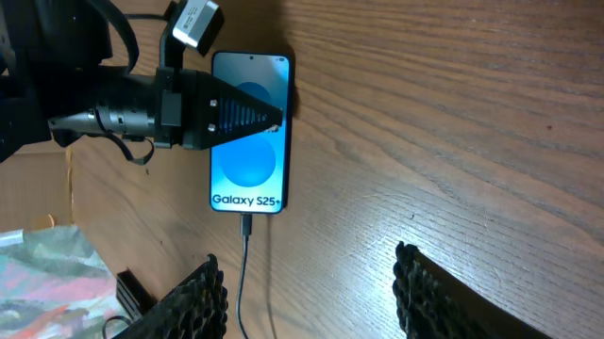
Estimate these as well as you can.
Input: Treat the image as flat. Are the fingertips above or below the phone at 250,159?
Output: below
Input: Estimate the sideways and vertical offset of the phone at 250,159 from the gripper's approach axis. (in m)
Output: 0.05 meters left / 0.05 meters down
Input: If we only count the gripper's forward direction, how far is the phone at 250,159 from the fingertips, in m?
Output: 0.20 meters
